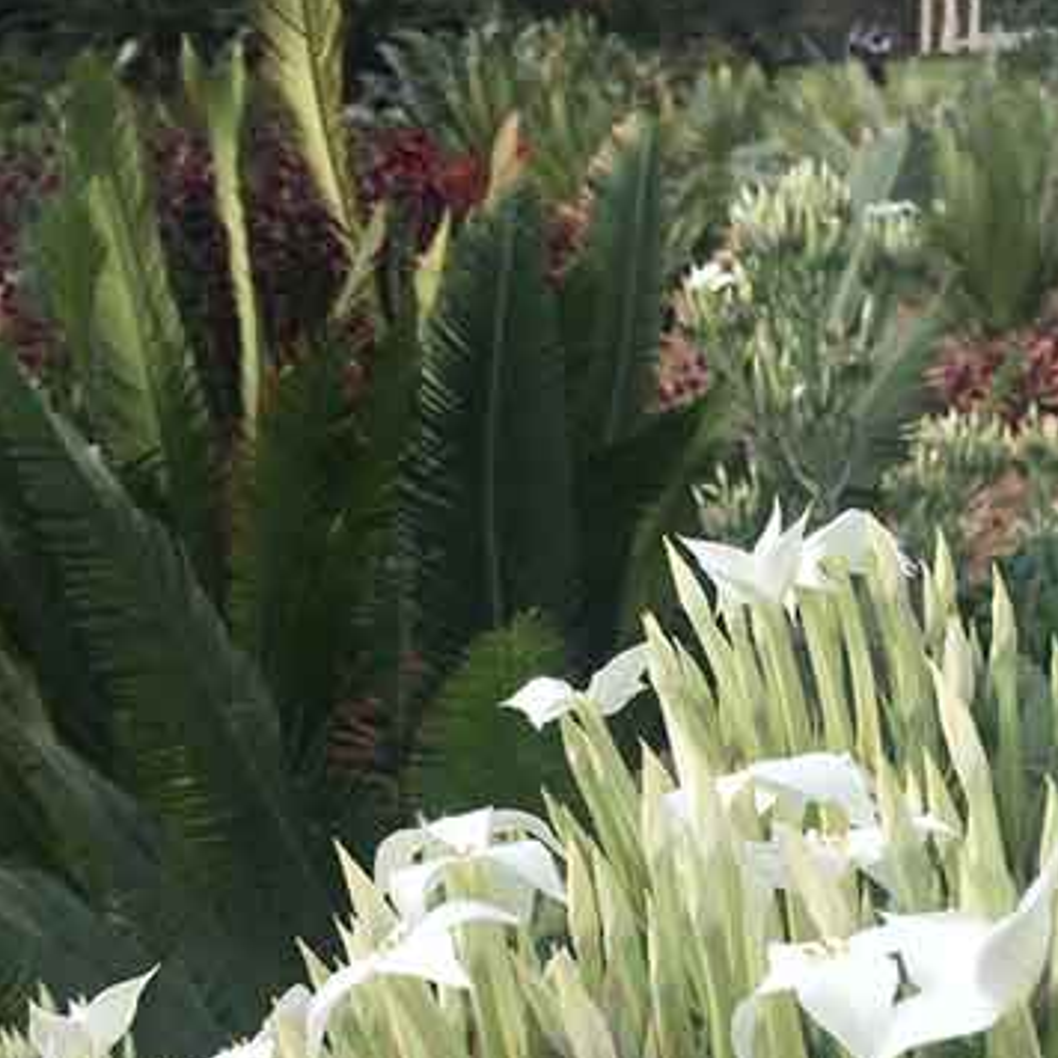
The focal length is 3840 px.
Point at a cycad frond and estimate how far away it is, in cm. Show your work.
Pixel: (491, 438)
Opposite edges: (479, 634), (509, 194)
Apparent span = √((509 − 479)² + (634 − 194)²) = 441 px
Actual span ≈ 40.6 cm
Distance from the camera = focal length × actual span ÷ apparent span = 3840 × 40.6 ÷ 441 = 353.5 cm
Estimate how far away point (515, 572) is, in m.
3.57
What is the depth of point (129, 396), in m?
3.71
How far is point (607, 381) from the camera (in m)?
4.00
